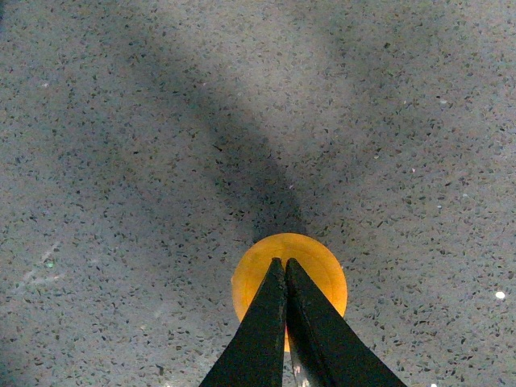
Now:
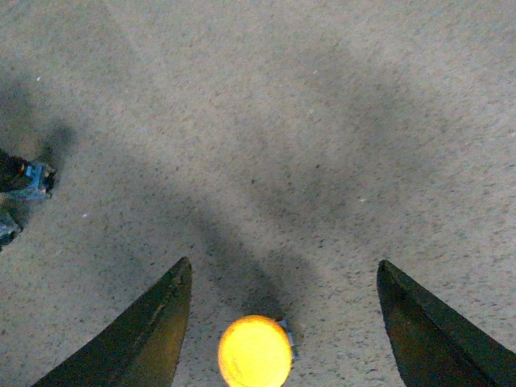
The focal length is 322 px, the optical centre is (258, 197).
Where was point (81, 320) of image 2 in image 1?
[31, 217]
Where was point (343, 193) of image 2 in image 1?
[419, 85]
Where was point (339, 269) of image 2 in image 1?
[398, 190]
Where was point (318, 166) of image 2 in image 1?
[389, 42]
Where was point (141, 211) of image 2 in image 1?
[123, 74]
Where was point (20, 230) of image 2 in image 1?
out of view
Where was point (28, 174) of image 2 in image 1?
out of view
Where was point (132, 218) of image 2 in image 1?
[109, 82]
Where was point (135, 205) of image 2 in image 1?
[114, 63]
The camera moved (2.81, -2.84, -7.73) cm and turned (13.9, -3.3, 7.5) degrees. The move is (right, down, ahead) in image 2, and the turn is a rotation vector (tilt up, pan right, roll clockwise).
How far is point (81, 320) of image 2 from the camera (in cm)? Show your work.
In image 1: (31, 217)
Lens distortion: small
Without the rotation = (31, 217) rotated by (-13.9, 3.3, -7.5) degrees = (56, 325)
Shift in x = 56 - 81 = -25 px
Pixels from centre = 56 - 258 = -202 px
Depth = (focal length * move right - pixels from centre * move ahead) / shift = (322 * 2.81 - (-202) * (-7.73)) / (-25) = (904.82 - 1561.46) / (-25) = -656.64 / (-25) = 26.3 cm
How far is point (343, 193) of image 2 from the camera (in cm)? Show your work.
In image 1: (419, 85)
Lens distortion: small
Without the rotation = (419, 85) rotated by (-13.9, 3.3, -7.5) degrees = (422, 145)
Shift in x = 422 - 343 = 79 px
Pixels from centre = 422 - 258 = 164 px
Depth = (focal length * move right - pixels from centre * move ahead) / shift = (322 * 2.81 - 164 * (-7.73)) / 79 = (904.82 - (-1267.72)) / 79 = 2172.54 / 79 = 27.5 cm
